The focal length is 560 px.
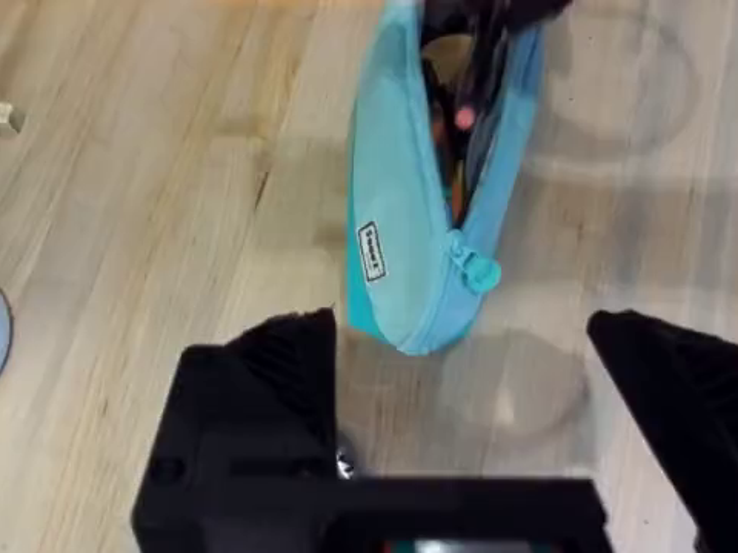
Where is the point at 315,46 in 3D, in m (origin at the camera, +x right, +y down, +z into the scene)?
(-0.039, -0.166, 0.404)

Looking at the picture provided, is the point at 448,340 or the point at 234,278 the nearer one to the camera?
the point at 448,340

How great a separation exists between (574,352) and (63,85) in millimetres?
402

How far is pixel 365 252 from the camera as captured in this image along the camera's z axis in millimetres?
325

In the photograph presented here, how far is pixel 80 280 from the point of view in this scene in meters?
0.369

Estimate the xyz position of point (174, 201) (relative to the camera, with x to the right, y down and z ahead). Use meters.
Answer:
(-0.134, -0.051, 0.380)

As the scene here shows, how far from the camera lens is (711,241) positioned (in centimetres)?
36.7

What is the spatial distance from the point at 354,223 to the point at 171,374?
0.501 ft

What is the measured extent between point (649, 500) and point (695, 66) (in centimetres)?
28.5

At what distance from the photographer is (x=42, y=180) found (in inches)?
15.20

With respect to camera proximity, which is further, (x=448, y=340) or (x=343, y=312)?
(x=343, y=312)

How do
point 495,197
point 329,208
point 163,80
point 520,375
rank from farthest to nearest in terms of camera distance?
point 163,80, point 329,208, point 520,375, point 495,197

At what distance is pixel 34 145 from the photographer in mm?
392

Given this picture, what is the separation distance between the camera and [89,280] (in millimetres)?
369

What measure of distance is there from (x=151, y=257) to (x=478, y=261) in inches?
8.77

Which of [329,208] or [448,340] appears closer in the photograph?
[448,340]

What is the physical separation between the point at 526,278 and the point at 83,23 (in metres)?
0.374

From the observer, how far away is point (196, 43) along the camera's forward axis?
0.407 metres

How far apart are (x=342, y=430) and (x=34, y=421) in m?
0.199

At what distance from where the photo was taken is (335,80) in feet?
1.304

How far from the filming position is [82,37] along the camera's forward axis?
0.411 meters

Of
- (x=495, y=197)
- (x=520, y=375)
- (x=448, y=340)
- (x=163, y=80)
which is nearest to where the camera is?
(x=495, y=197)

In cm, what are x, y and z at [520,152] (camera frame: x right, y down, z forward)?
(7.9, -6.4, 29.8)
